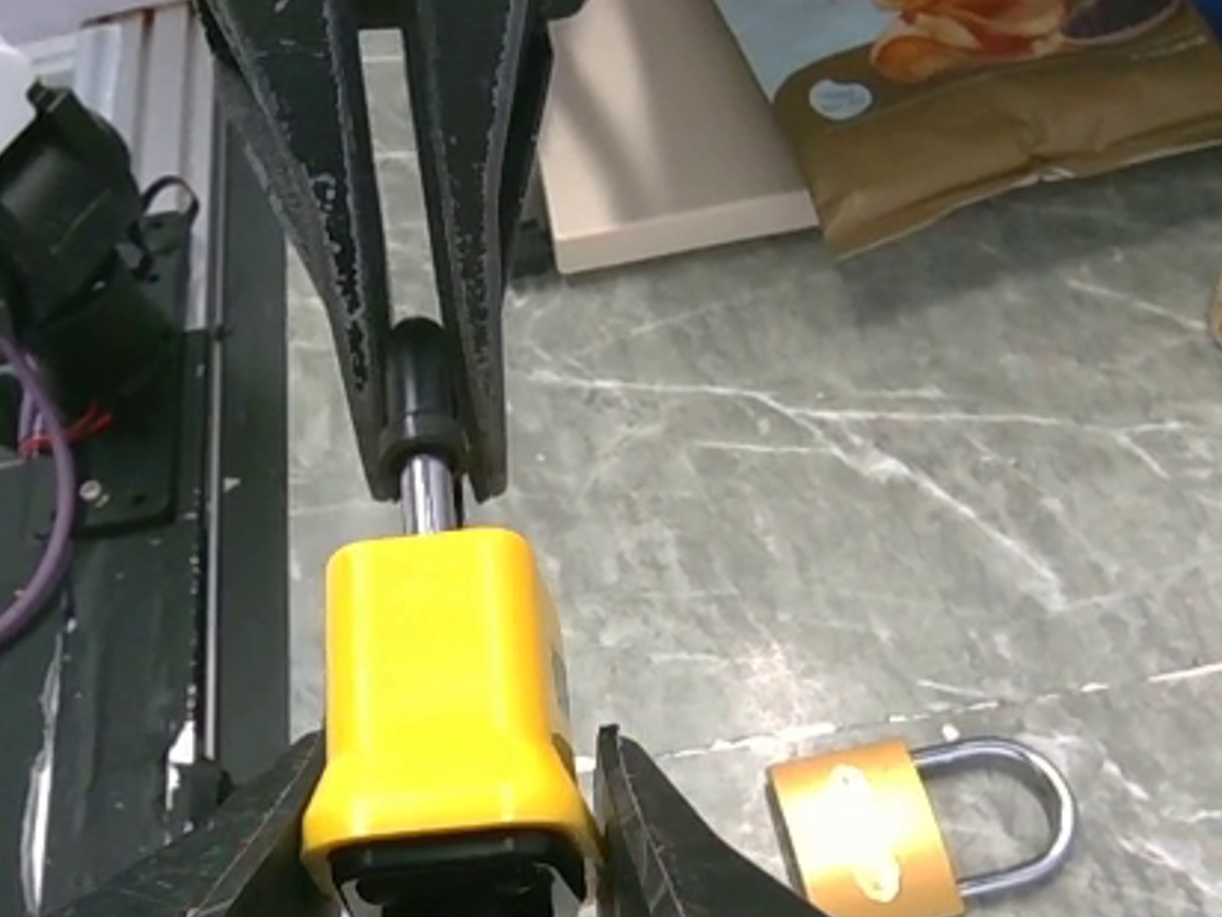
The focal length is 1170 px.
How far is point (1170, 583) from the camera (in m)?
0.448
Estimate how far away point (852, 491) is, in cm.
49.0
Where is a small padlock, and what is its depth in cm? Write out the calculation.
Location: (855, 820)
Endpoints: (787, 858), (1072, 799)
Apparent size = sqrt((1072 - 787)^2 + (858 - 799)^2) = 291 px
Real size ≈ 10.3 cm
Distance = focal length * real size / apparent size = 1170 * 10.3 / 291 = 41.4 cm
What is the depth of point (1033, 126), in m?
0.492
